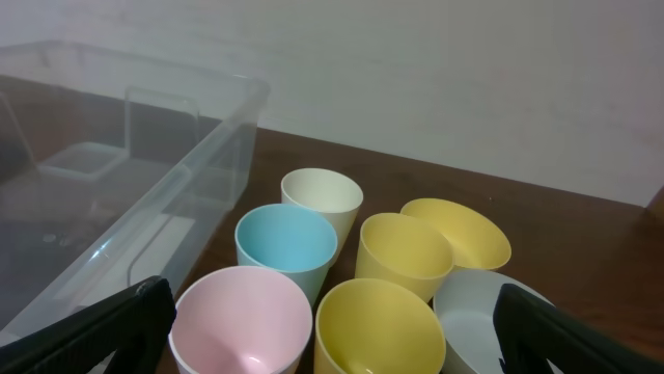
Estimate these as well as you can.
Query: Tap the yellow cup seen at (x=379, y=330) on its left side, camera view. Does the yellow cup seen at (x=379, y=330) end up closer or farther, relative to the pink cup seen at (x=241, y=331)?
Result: farther
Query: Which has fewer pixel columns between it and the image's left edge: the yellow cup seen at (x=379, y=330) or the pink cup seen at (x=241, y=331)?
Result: the pink cup
